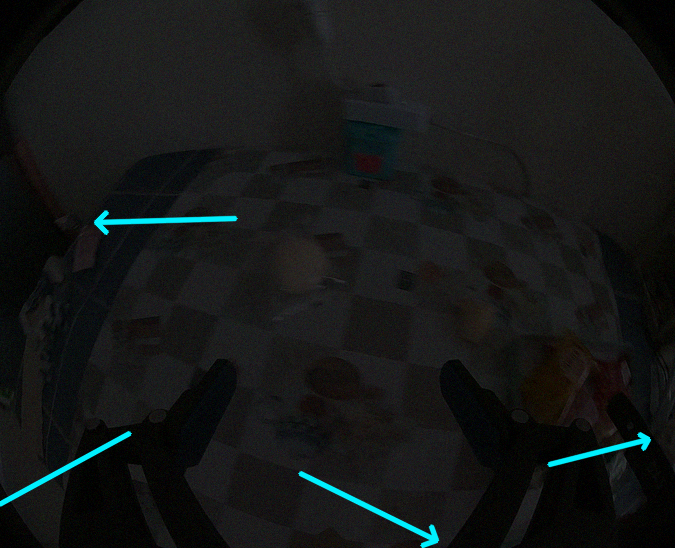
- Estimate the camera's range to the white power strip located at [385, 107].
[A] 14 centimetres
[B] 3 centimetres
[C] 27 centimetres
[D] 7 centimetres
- C
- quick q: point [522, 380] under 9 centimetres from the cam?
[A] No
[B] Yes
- A
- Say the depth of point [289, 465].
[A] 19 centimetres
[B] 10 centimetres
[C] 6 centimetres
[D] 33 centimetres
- A
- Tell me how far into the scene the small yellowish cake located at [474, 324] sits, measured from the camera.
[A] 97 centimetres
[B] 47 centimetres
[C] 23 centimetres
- C
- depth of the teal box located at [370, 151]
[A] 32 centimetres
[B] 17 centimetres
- A
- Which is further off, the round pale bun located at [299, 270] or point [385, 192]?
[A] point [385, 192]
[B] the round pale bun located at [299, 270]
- A
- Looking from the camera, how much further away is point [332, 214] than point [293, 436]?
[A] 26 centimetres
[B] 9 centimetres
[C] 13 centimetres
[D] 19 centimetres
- C
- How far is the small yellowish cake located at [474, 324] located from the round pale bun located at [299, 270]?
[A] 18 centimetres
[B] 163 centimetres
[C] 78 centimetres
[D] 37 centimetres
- A
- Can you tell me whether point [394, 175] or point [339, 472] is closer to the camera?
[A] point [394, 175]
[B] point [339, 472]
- B
